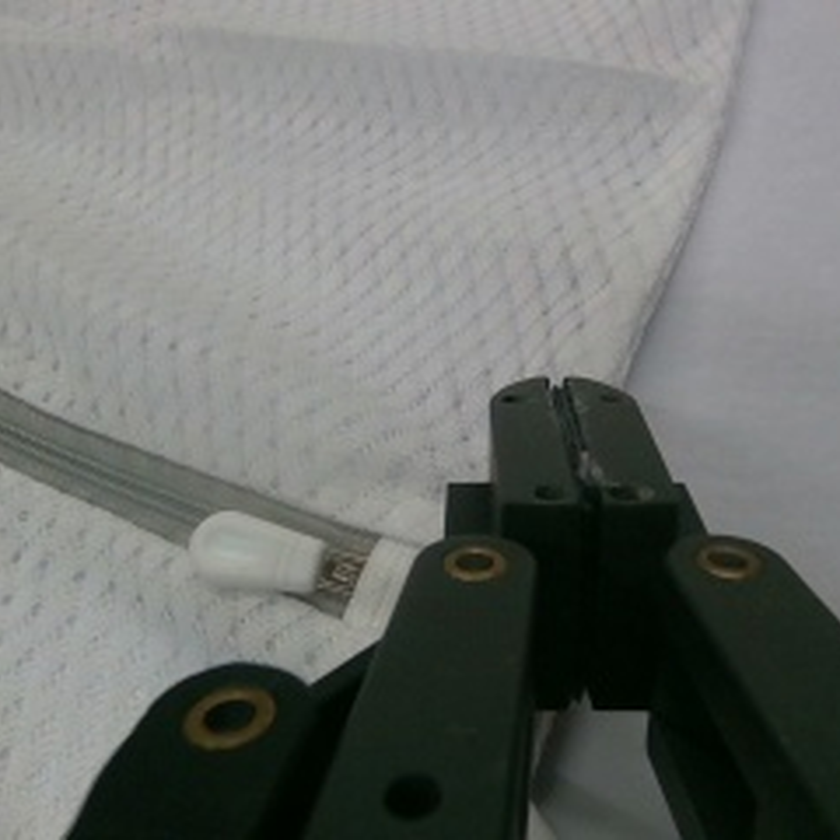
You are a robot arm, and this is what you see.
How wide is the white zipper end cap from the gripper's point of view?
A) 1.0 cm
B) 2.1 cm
A
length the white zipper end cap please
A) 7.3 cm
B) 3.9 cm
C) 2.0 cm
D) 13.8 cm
C
